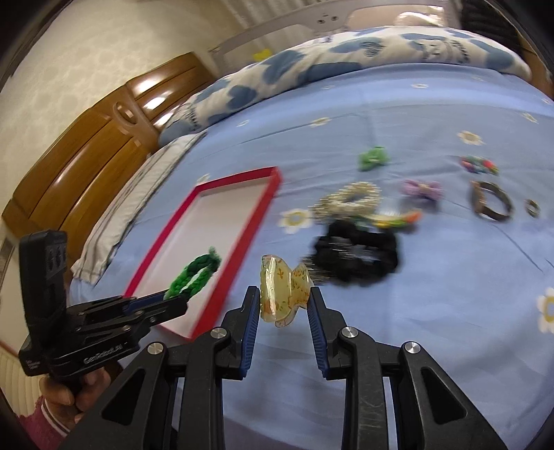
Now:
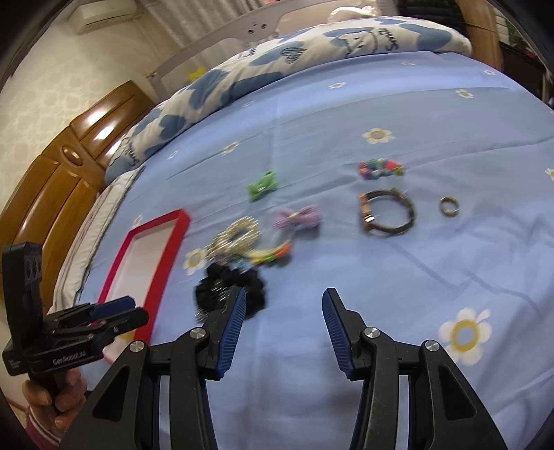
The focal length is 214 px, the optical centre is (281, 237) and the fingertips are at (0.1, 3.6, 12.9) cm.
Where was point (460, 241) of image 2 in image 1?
[542, 236]
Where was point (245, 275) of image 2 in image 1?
[379, 234]
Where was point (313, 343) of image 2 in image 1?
[450, 308]
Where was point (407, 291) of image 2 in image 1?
[514, 268]
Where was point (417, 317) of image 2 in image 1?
[521, 290]
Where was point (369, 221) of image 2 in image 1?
[484, 204]
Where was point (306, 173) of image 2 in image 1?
[414, 156]
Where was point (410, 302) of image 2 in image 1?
[517, 277]
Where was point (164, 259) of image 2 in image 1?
[256, 213]
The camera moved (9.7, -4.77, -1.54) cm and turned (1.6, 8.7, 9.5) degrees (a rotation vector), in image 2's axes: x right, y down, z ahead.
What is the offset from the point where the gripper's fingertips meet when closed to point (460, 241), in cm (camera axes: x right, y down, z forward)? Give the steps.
In image 1: (542, 236)
Lens distortion: too large to triangulate
Depth ~ 15.0 cm
Right of the camera ~ 17.0 cm
Down from the camera ~ 0.4 cm
From the fingertips = (right, down, depth) - fingertips = (17.0, 0.4, 15.0) - (0.1, 3.6, 12.9) = (16.9, -3.2, 2.1) cm
Would the fingertips close on that exact spot? no
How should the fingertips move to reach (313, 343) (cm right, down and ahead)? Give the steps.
In image 1: (450, 308)
Lens distortion: too large to triangulate
Depth ~ 16.0 cm
Right of the camera ~ 2.6 cm
Down from the camera ~ 8.7 cm
From the fingertips = (right, down, depth) - fingertips = (2.6, 8.7, 16.0) - (0.1, 3.6, 12.9) = (2.5, 5.1, 3.1) cm
Would the fingertips close on that exact spot? no
